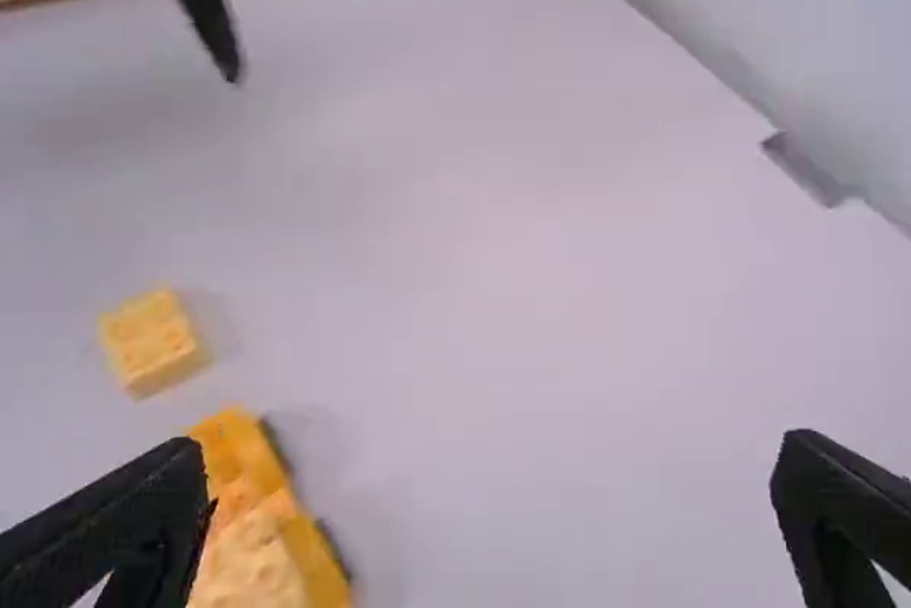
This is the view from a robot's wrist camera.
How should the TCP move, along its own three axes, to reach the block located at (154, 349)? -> 14.4 centimetres left; 7.6 centimetres down; 13.8 centimetres forward
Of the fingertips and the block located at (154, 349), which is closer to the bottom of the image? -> The fingertips
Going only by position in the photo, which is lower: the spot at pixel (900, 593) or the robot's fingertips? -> The spot at pixel (900, 593)
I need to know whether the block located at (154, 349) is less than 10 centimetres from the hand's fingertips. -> No
